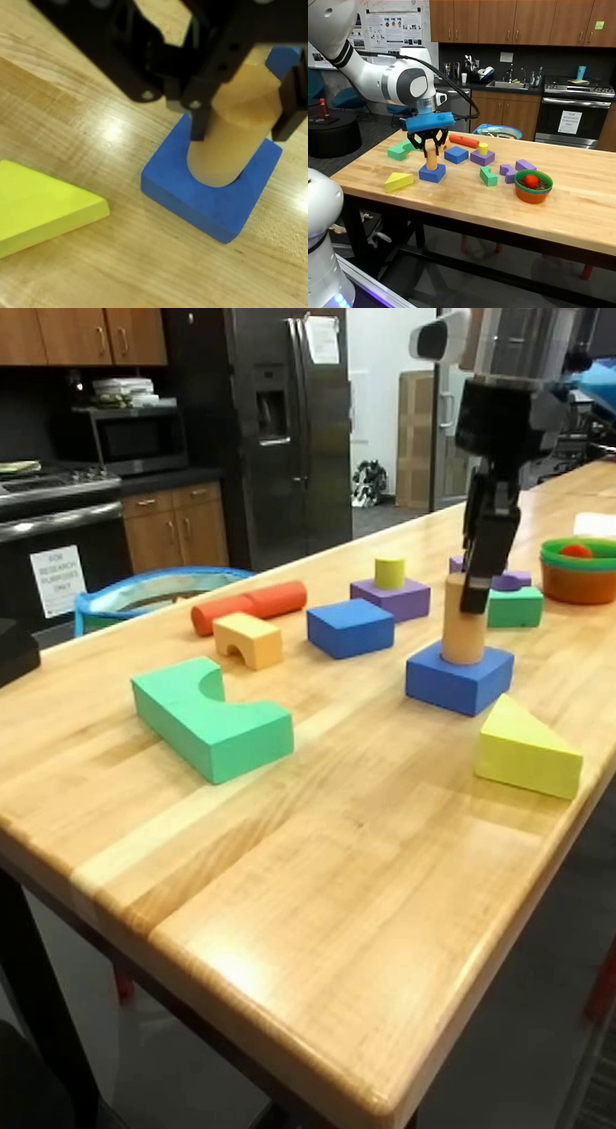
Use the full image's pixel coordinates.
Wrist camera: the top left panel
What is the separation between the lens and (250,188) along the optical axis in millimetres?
207

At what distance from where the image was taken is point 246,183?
0.684 ft

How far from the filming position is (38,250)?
0.220 m

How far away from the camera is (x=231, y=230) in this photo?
196 millimetres

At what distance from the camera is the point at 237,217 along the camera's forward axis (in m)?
0.199

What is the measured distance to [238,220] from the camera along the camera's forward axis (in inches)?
7.80

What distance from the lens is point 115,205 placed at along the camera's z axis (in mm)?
236

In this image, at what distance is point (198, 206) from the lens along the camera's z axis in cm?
20.2

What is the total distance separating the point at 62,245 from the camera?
8.75 inches

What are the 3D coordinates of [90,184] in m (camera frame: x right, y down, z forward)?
(-0.048, 0.023, 0.241)

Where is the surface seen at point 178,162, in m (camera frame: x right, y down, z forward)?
(0.017, 0.006, 0.214)

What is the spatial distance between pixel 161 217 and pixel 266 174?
83 millimetres

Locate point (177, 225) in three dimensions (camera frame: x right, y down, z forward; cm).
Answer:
(1.8, 5.3, 23.3)
